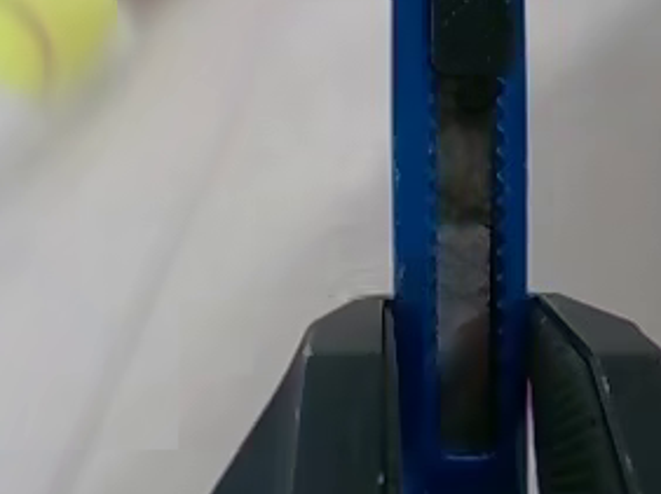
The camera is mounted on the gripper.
Q1. What's the distance from my viewpoint to the surface at [523, 361]?
A1. roughly 9.3 cm

Q2. What distance is the surface at [106, 410] from the camera at?
A2. roughly 30.5 cm

Q3. Give me the depth of the surface at [491, 87].
A3. roughly 9.5 cm

Q4. How far away from the viewer does the surface at [514, 12] sit?
A4. roughly 9.5 cm

Q5. Determine whether the surface at [169, 247] is located at a distance greater than 16 cm from the camera. (Y/N)
A5. Y

Q6. What depth would a depth sensor at the camera report for the surface at [409, 406]?
A6. roughly 9.5 cm

